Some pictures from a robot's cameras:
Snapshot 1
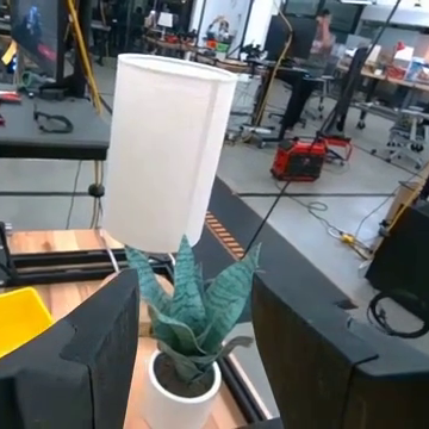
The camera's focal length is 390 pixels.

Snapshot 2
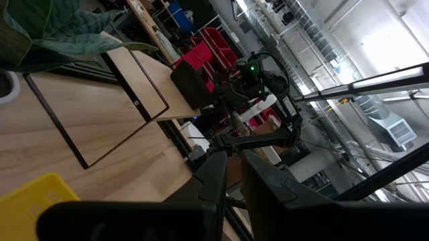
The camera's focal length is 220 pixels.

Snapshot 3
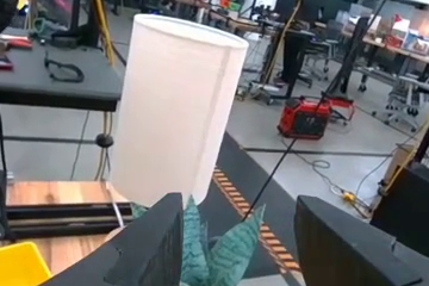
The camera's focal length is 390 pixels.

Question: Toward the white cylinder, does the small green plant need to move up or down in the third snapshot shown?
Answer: up

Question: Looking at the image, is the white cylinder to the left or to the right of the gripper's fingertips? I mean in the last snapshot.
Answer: left

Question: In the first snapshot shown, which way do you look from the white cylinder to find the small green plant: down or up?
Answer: down

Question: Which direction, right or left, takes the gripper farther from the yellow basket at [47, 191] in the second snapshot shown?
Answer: right

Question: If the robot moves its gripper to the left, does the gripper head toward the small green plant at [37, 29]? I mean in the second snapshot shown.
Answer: yes

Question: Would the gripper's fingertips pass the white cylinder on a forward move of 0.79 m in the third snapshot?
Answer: yes

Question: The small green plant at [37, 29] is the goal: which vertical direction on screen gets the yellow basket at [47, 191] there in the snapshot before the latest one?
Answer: up

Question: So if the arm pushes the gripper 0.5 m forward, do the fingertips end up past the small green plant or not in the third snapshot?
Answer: yes

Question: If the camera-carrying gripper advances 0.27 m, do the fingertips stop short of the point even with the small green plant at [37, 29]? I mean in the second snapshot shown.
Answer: no

